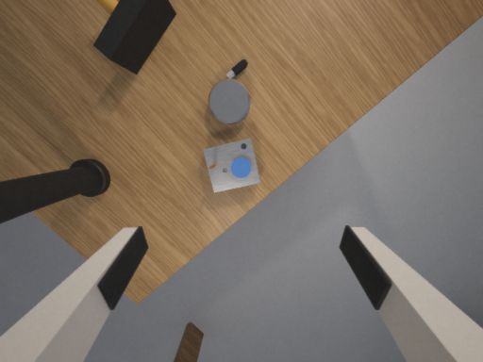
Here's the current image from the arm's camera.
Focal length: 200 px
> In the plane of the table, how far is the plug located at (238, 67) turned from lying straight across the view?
Around 37 degrees
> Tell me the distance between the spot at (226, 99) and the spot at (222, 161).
Around 12.4 centimeters
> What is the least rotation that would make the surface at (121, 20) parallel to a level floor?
Around 0 degrees
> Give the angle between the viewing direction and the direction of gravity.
Around 13 degrees
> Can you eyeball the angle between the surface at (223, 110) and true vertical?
Around 90 degrees
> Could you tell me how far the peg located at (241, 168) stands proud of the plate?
Around 0.9 centimeters
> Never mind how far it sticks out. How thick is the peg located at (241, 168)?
Around 4.1 centimeters
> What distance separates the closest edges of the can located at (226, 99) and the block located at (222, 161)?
Around 3.7 centimeters
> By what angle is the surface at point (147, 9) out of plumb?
Around 1 degree
